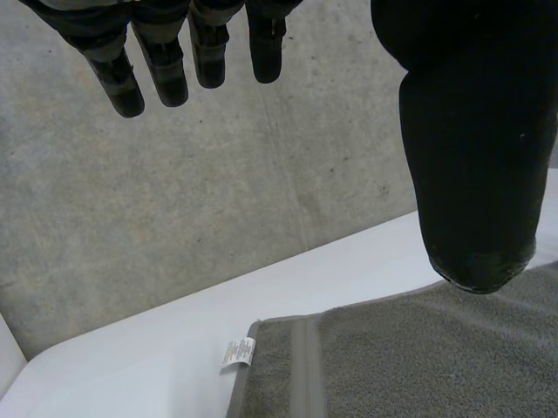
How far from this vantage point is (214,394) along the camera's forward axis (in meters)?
0.415

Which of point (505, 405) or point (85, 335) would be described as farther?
point (85, 335)

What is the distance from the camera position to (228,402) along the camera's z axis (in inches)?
15.41

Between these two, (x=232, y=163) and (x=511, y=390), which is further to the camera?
(x=232, y=163)

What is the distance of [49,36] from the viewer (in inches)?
21.63

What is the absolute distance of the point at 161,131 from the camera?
2.043ft

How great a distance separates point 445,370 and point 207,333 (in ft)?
1.139

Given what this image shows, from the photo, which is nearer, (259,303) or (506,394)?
(506,394)

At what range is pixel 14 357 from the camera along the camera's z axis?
1.922 ft

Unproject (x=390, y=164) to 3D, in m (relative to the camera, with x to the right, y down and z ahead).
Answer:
(0.249, -0.108, 0.770)

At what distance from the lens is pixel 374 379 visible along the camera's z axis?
363 mm

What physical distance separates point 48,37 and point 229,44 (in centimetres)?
29.4

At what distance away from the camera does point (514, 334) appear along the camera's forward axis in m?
0.365

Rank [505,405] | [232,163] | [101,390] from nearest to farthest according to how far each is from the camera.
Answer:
1. [505,405]
2. [101,390]
3. [232,163]

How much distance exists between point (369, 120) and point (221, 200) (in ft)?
1.179

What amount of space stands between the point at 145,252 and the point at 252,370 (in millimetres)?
342

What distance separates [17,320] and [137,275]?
21.7 centimetres

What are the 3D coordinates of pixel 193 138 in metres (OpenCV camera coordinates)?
(-0.162, -0.139, 0.640)

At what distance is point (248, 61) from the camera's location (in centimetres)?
64.3

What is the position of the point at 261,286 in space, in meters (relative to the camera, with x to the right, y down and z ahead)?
(-0.034, 0.142, 0.646)

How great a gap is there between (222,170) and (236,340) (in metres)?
0.323

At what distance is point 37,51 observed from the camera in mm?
548

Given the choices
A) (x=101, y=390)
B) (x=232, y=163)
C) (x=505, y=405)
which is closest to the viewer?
(x=505, y=405)
